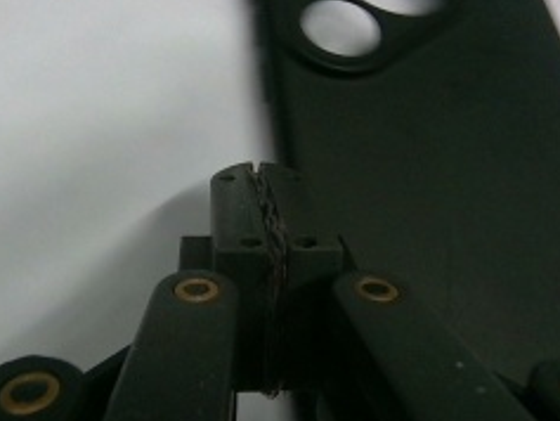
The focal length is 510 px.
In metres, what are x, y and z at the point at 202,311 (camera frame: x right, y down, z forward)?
(-0.010, 0.013, 0.066)

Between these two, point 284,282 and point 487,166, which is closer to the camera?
point 284,282

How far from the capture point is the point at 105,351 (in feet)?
0.313

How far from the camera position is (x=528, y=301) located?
10.7cm

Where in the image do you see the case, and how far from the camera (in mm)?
(466, 178), 115 mm

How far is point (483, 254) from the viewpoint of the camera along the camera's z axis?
109 millimetres

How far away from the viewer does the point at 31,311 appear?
9.7 centimetres

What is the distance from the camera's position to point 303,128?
4.33 inches

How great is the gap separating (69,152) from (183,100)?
0.096ft

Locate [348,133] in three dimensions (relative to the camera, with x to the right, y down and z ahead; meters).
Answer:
(0.014, -0.017, 0.113)

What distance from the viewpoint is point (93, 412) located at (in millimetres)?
58

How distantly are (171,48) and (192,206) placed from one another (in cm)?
4.3

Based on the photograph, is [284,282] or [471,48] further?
[471,48]

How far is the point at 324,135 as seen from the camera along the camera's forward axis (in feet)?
0.363

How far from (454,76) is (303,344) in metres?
0.088

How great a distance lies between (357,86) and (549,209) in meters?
0.047

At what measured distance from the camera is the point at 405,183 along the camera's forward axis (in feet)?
0.364

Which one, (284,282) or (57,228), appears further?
(57,228)
